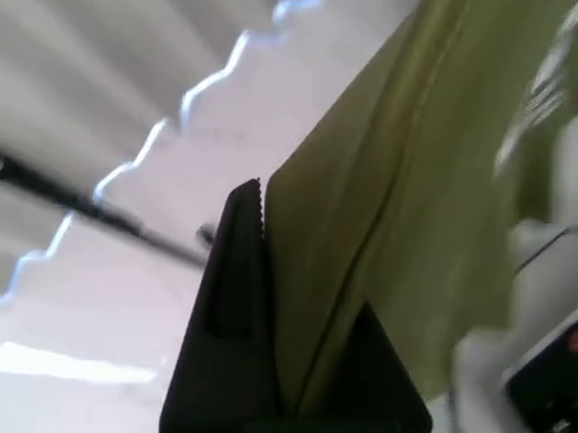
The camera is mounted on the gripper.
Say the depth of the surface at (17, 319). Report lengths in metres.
1.4 m.
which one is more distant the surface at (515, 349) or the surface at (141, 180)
The surface at (141, 180).
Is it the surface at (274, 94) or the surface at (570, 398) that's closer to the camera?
The surface at (570, 398).
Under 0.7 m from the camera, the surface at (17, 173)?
Yes.
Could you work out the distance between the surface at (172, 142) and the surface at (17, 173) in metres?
0.9 m.
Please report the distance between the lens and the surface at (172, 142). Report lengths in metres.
1.4 m.
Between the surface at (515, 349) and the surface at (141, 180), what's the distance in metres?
1.1 m.
